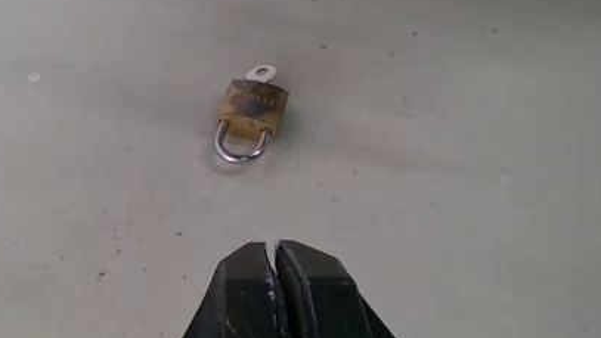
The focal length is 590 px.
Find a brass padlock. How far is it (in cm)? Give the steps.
Location: (251, 109)
Opposite edges: (222, 105), (277, 122)
Apparent size = sqrt((277 - 222)^2 + (122 - 105)^2) = 58 px
Real size: about 2.1 cm
Depth = focal length * real size / apparent size = 590 * 2.1 / 58 = 21.4 cm
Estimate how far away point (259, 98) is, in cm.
21.7
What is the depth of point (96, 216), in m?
0.191
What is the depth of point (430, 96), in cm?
23.5
